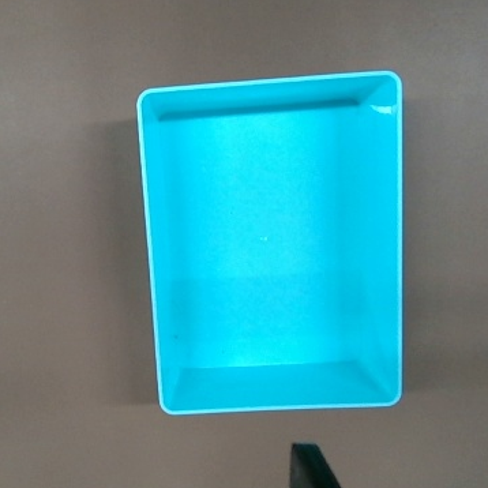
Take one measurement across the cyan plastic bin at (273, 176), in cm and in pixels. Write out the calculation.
Physical span ≈ 32.9 cm
Opposite edges: (268, 80), (281, 410)
Apparent span = √((281 − 268)² + (410 − 80)²) = 330 px
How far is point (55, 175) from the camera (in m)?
0.615
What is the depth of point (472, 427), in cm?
63.3
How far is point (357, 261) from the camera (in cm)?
60.6
